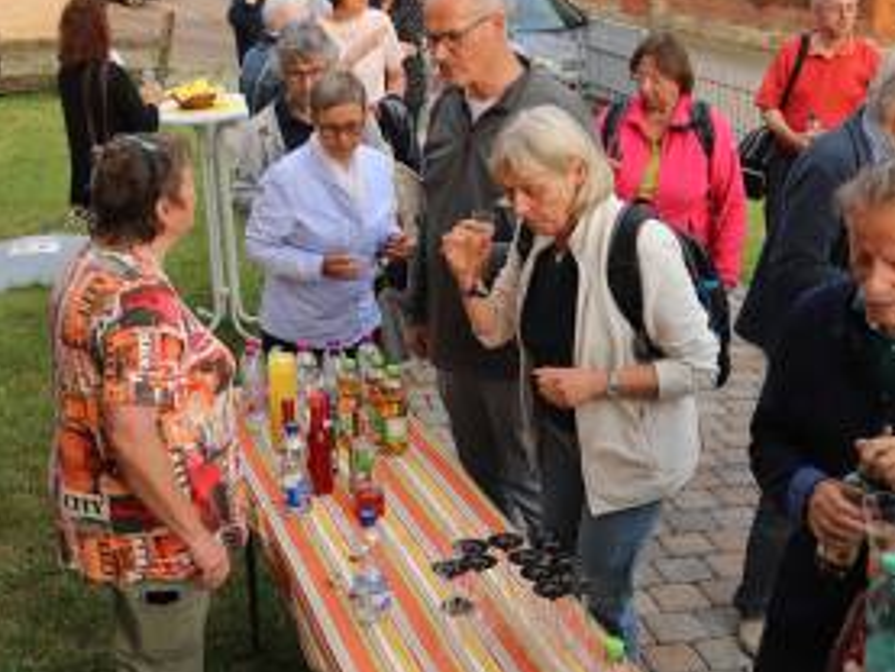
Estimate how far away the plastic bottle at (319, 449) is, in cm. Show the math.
Edge pixels: (319, 388), (321, 496)
True size ≈ 34.7 cm
Apparent size = √((321 − 319)² + (496 − 388)²) = 108 px
Focal length ≈ 1380 px
Distance = focal length × true size / apparent size = 1380 × 34.7 / 108 = 443.4 cm
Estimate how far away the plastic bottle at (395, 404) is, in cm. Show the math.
Edge pixels: (391, 365), (395, 455)
True size ≈ 30.2 cm
Apparent size = √((395 − 391)² + (455 − 365)²) = 90 px
Distance = focal length × true size / apparent size = 1380 × 30.2 / 90 = 463.1 cm
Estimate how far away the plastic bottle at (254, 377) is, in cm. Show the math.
Edge pixels: (252, 336), (252, 415)
True size ≈ 29.6 cm
Apparent size = 415 − 336 = 79 px
Distance = focal length × true size / apparent size = 1380 × 29.6 / 79 = 517.1 cm
